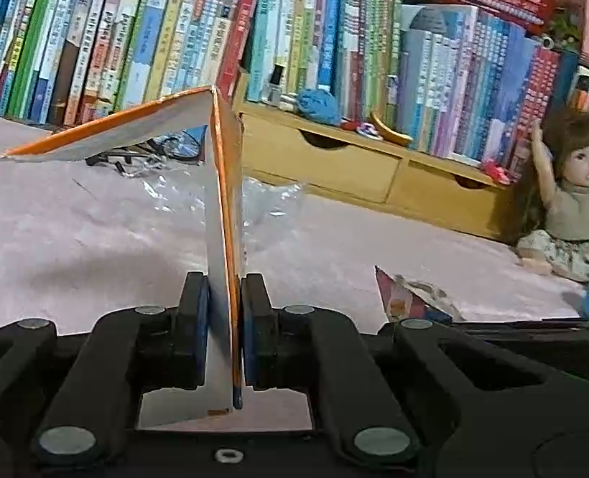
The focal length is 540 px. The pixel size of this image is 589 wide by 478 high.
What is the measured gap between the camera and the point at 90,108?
65.0cm

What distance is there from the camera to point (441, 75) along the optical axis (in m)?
0.72

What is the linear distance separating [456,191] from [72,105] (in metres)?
0.56

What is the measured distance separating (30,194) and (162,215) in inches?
4.68

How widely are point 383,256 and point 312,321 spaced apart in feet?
1.50

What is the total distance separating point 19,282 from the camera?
0.975 feet

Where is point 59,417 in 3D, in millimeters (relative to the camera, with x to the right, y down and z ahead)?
(-30, 25, 65)

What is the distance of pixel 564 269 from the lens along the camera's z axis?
683 mm

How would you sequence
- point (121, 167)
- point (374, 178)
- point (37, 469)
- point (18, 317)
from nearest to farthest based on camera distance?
point (37, 469) < point (18, 317) < point (121, 167) < point (374, 178)

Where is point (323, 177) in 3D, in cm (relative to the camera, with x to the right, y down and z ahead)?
(3.9, -8.1, 71.7)

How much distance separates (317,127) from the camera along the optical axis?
2.293 feet

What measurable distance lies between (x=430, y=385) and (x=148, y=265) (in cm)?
32.0

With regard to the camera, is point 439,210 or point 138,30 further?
point 439,210

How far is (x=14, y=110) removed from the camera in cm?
60.6

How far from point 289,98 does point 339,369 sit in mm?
661

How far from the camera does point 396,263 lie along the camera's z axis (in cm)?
55.0

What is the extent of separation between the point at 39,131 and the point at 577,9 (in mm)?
844

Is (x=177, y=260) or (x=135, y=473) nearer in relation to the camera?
(x=135, y=473)

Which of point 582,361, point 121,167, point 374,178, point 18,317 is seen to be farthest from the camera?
point 374,178

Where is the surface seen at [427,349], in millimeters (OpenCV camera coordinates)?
(23, 20, 91)

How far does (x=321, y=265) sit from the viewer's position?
48.3cm

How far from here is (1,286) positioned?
11.22 inches

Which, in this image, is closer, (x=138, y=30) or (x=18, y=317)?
(x=18, y=317)
